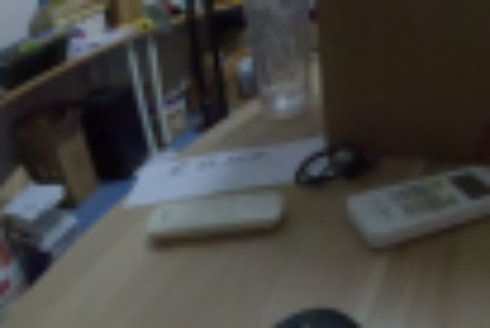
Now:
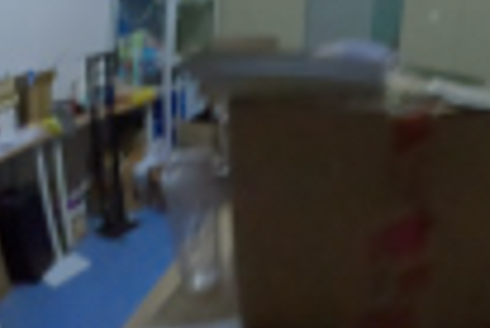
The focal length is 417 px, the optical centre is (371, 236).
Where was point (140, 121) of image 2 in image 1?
[242, 20]
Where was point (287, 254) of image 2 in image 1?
[389, 31]
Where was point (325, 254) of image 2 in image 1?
[440, 31]
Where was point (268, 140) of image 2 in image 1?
out of view
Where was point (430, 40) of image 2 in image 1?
out of view
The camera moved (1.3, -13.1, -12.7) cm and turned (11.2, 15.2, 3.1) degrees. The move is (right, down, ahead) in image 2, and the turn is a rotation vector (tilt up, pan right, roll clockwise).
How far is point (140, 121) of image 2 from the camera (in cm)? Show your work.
Same point in image 1: (242, 20)
Lens distortion: too large to triangulate
Depth ≈ 283.6 cm
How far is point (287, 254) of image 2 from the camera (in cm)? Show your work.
Same point in image 1: (389, 31)
Lens distortion: too large to triangulate
Depth ≈ 48.3 cm
